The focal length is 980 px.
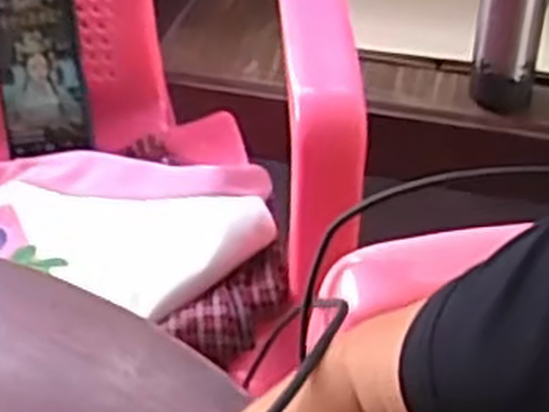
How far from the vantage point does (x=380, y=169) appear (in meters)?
0.95

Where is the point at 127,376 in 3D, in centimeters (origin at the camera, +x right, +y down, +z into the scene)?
(-7.7, 8.9, 51.6)

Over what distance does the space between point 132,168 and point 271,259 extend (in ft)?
0.51

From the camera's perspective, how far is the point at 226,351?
0.67m

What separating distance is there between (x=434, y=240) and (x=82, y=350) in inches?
7.82

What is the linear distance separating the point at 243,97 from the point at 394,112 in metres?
0.15

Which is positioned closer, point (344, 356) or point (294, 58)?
point (344, 356)

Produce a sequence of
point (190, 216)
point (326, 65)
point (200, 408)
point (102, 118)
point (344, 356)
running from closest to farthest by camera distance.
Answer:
point (344, 356)
point (200, 408)
point (326, 65)
point (190, 216)
point (102, 118)

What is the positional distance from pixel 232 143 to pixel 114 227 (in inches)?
6.03

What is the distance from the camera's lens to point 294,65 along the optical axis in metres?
0.65

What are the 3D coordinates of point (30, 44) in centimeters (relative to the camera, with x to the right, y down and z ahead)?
(-21.0, -13.9, 86.1)

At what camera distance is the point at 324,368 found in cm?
38.4

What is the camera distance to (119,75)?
0.91 m

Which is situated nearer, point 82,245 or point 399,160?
point 82,245

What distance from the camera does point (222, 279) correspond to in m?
0.69

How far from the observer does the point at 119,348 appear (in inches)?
20.76

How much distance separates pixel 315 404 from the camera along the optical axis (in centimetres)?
36.8

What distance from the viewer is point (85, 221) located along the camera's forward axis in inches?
29.78

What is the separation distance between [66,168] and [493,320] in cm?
55.0

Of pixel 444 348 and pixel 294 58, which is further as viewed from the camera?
pixel 294 58

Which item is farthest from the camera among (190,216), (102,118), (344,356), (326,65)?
(102,118)

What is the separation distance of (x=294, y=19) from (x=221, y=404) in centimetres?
28.0

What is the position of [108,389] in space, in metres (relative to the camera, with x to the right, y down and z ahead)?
(-0.087, 0.096, 0.515)
